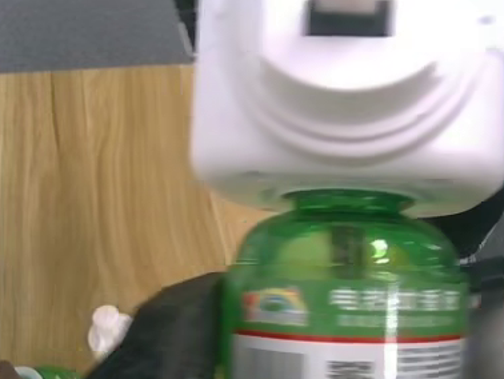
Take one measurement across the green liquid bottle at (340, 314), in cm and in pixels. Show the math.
True span ≈ 4.0 cm
Opposite edges: (223, 309), (466, 320)
Span in pixels = √((466 - 223)² + (320 - 309)²) = 243 px
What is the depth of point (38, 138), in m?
0.377
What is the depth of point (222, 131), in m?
0.078
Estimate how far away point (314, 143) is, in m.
0.075
